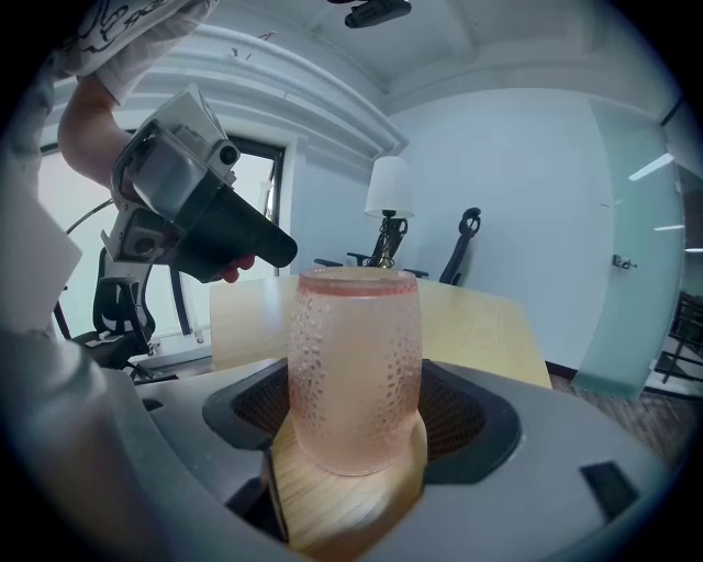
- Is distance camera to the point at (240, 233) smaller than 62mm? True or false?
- False.
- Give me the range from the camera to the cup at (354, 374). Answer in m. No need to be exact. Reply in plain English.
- Measured from the camera, the cup at (354, 374) is 0.06m away.
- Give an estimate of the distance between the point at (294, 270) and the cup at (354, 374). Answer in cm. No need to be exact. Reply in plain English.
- A string stretched from the point at (294, 270) to the cup at (354, 374) would measure 153cm.
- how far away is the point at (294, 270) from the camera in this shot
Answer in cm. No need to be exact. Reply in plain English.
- The depth of the point at (294, 270) is 149cm.
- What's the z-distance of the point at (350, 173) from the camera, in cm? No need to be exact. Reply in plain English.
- The distance from the camera to the point at (350, 173) is 167cm.
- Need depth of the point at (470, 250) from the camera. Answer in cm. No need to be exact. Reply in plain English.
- From the lens, the point at (470, 250) is about 121cm away.
